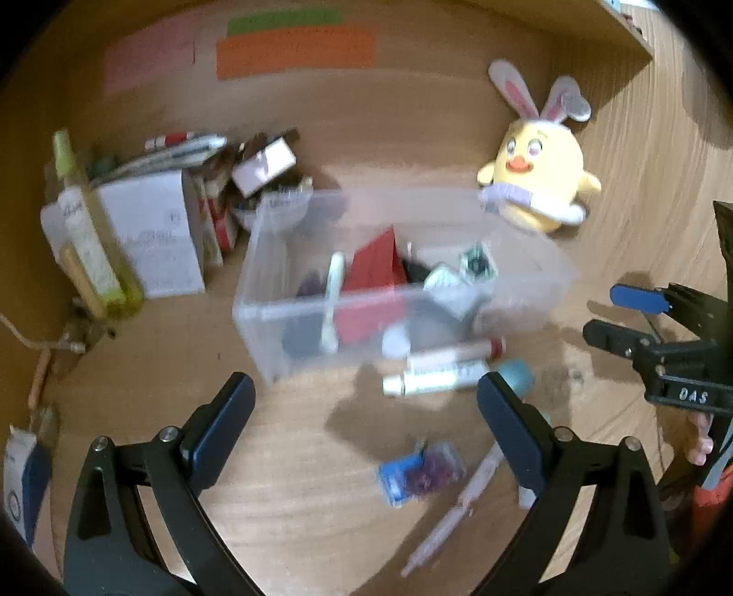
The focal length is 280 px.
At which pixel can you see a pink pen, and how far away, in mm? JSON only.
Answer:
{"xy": [458, 509], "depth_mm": 121}

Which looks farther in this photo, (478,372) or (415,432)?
(478,372)

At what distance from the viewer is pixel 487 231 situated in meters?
0.312

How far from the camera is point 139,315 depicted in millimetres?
235

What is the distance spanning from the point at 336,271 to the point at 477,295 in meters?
0.132

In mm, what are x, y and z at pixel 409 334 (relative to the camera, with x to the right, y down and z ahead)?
(30, 26, 189)

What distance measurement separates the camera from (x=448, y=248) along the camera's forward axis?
0.328 metres

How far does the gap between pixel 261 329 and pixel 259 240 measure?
80 mm

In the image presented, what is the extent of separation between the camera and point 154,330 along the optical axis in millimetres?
221

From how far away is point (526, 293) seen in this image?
7.35 inches

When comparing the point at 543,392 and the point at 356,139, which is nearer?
the point at 543,392

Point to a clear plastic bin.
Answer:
(275, 314)

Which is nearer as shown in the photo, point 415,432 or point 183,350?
point 415,432

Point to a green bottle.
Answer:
[92, 239]

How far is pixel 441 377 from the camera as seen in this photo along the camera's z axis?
186 millimetres

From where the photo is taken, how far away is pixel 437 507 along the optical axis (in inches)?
5.12

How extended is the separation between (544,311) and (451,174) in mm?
298

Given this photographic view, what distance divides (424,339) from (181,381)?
0.644ft

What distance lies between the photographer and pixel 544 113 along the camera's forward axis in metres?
0.299

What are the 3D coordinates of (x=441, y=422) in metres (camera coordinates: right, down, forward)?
(0.052, 0.086, 0.174)
